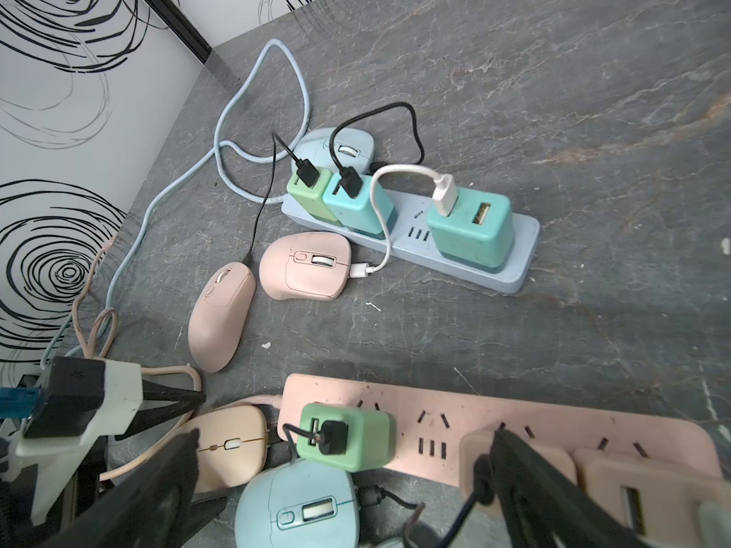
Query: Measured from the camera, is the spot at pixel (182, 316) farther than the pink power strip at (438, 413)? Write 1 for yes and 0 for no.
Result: 1
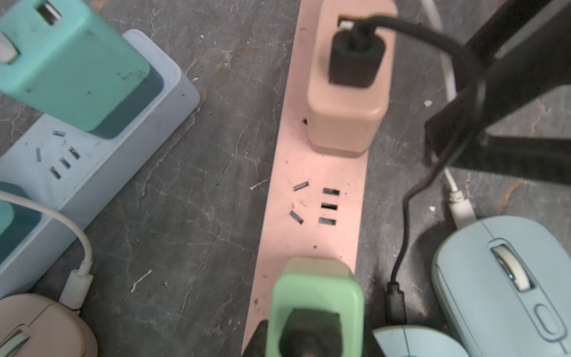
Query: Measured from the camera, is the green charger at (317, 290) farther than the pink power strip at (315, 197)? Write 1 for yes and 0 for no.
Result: 0
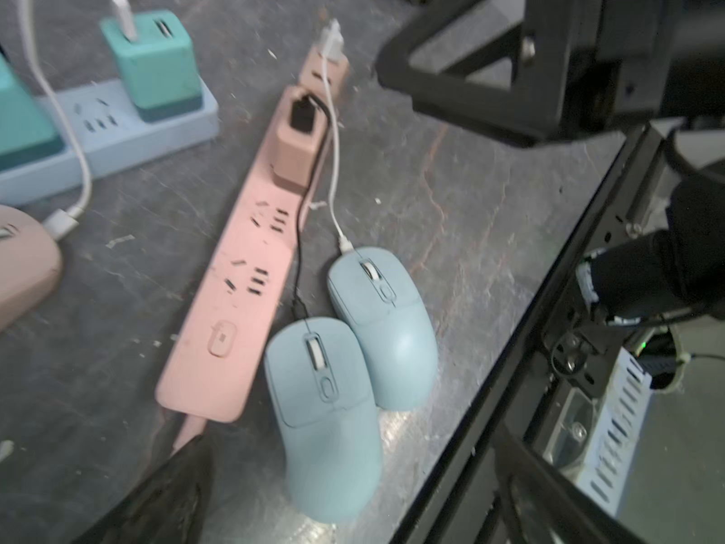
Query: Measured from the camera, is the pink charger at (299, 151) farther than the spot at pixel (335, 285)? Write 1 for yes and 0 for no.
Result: 0
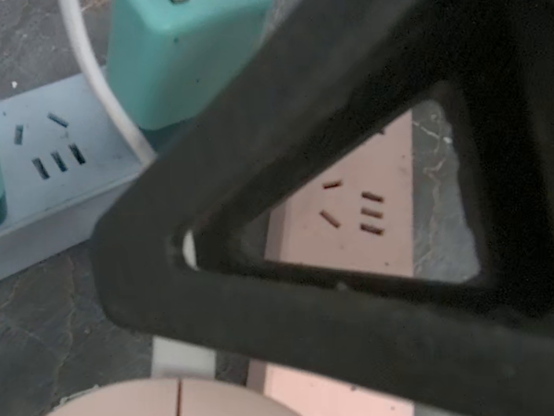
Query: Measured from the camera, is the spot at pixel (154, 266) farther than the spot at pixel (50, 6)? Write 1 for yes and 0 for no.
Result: 0
